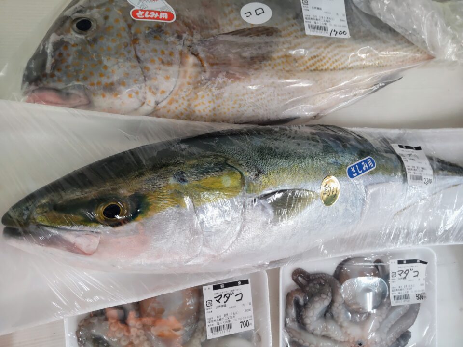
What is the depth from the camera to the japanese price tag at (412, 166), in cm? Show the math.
Edges: (391, 144), (432, 183)
Physical size parallel to the image plane: about 7.0 cm
Size in the image = sqrt((432 - 391)^2 + (183 - 144)^2) = 57 px
Focal length: about 320 px
Depth = focal length * physical size / size in the image = 320 * 7.0 / 57 = 39.3 cm
